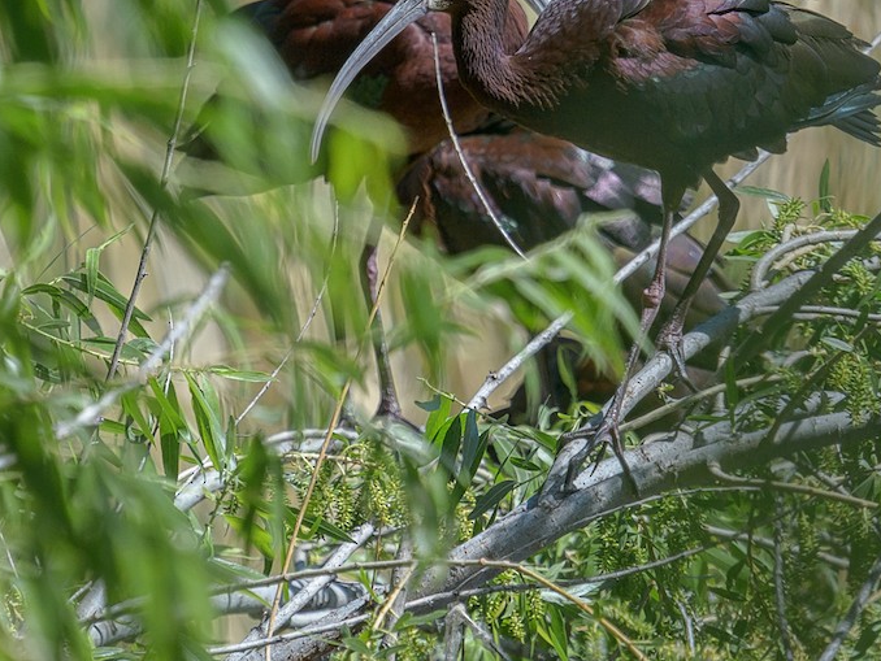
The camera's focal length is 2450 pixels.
1. which is deeper the spot at (782, 94) or the spot at (296, 8)
A: the spot at (296, 8)
B: the spot at (782, 94)
A
2. For this image, determine the depth of the white-faced ibis near (650, 65).
A: 258 cm
B: 153 cm
B
3. How far is the spot at (675, 20) from where the picture was taken?
A: 336 cm
B: 72 cm
C: 155 cm
C
